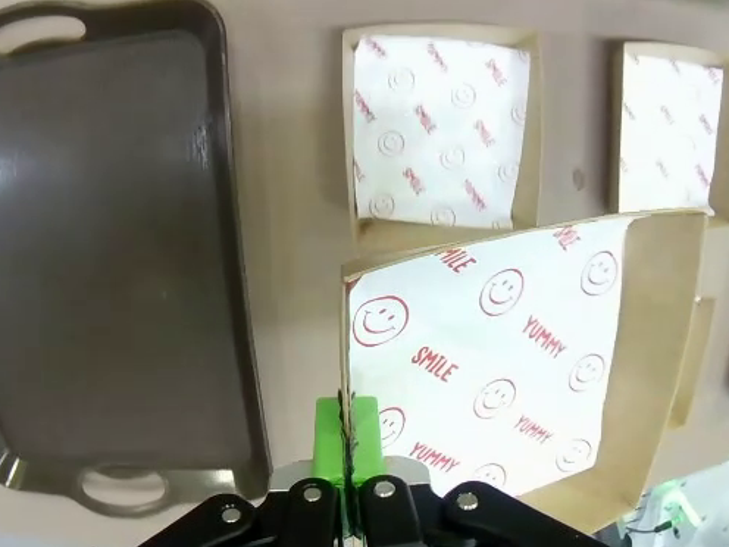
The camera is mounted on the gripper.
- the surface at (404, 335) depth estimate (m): 0.157
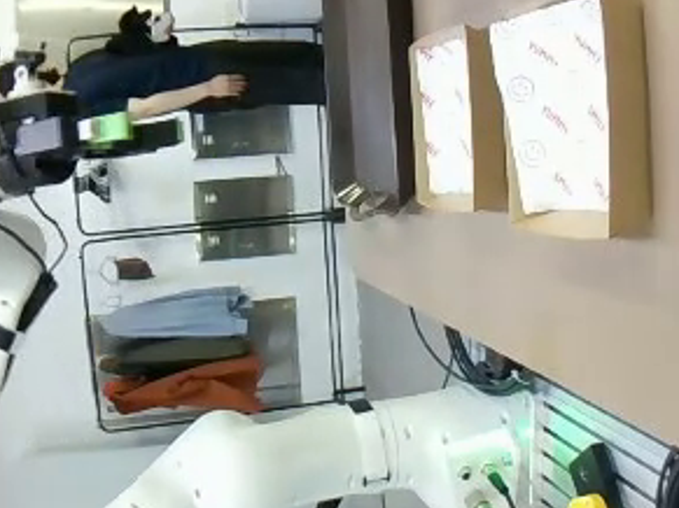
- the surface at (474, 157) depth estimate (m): 0.644
